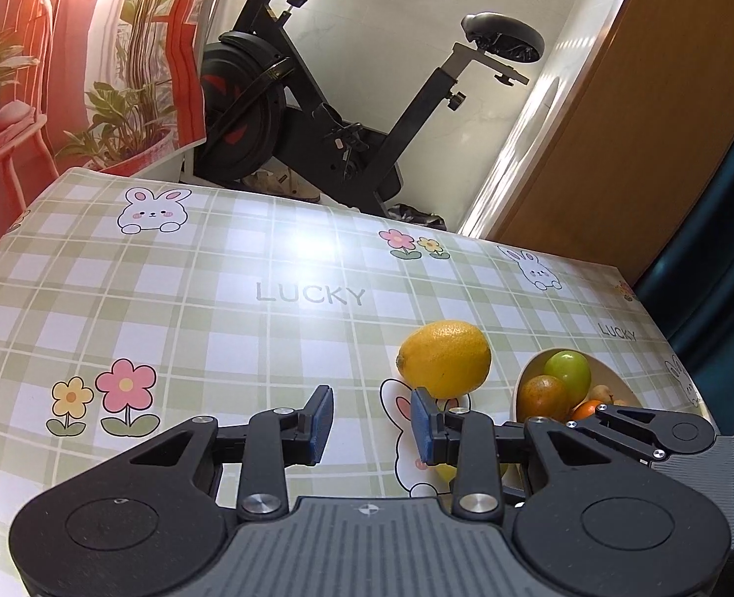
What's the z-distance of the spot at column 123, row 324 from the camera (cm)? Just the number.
21.2
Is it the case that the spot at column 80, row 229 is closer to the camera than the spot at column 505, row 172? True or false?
true
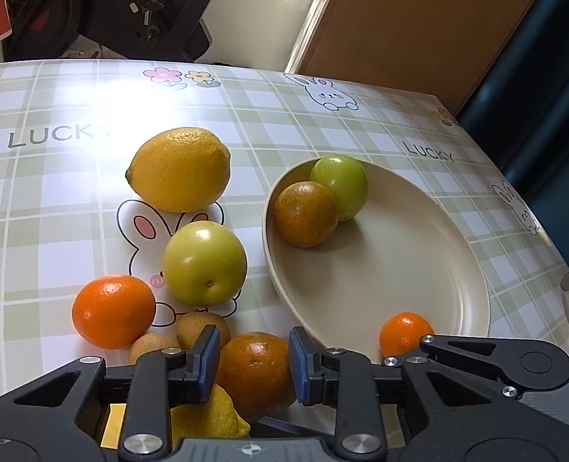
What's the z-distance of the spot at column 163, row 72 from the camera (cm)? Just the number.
34.8
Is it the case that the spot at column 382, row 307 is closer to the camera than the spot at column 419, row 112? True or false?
true
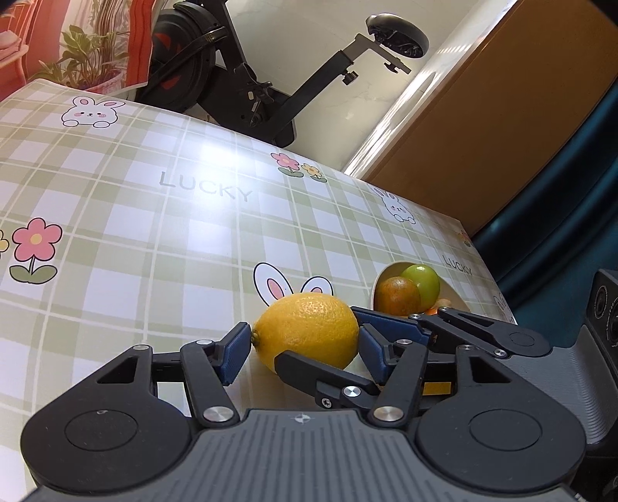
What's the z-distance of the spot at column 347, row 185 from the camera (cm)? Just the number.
40.0
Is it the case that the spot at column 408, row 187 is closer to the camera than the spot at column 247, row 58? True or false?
true
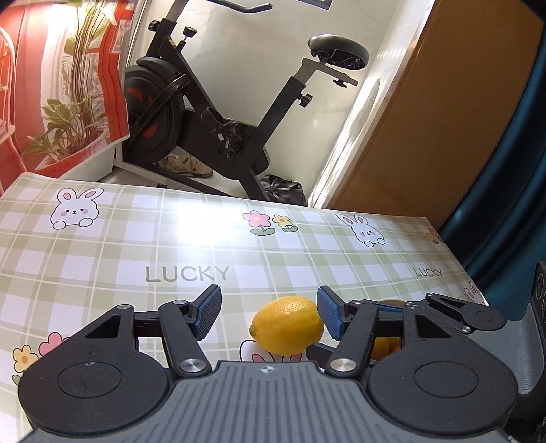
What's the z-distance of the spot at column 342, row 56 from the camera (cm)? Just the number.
62.9
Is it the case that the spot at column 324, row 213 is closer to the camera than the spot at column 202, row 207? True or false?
false
